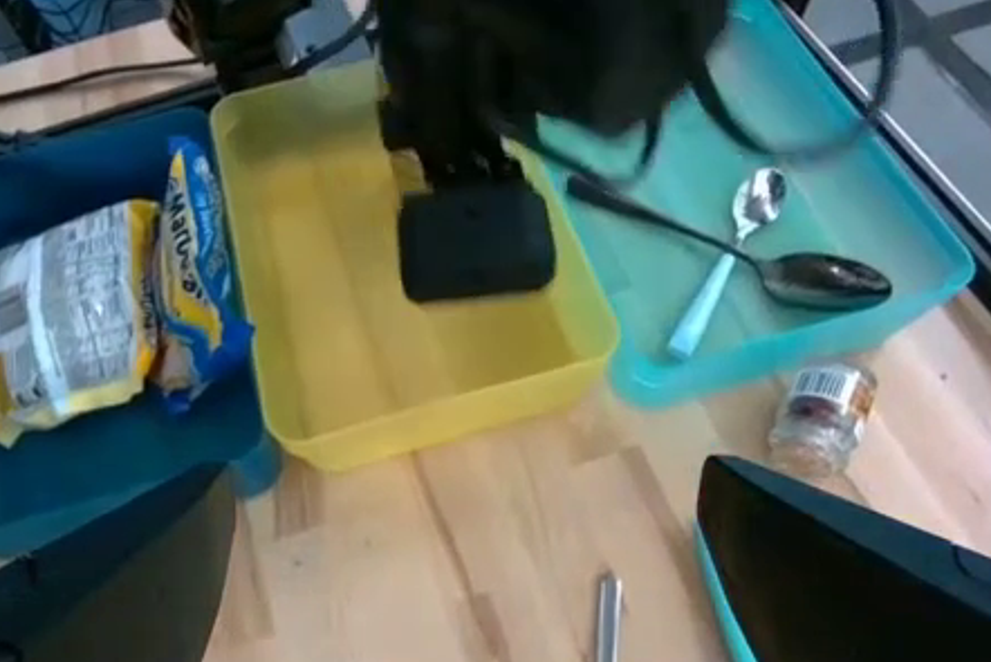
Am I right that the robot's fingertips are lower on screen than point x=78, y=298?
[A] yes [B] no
[A] yes
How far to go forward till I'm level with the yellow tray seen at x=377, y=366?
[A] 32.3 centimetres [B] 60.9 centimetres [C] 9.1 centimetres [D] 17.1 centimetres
[A] 32.3 centimetres
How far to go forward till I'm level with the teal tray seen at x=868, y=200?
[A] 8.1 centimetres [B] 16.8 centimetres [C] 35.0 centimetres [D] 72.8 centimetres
[C] 35.0 centimetres
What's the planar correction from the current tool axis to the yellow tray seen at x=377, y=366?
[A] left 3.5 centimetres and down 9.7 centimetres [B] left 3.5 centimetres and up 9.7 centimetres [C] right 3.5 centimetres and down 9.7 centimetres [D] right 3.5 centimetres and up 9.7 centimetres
[A] left 3.5 centimetres and down 9.7 centimetres
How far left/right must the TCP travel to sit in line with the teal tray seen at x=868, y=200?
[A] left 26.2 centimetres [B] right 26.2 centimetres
[B] right 26.2 centimetres
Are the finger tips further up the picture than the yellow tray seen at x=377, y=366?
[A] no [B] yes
[A] no
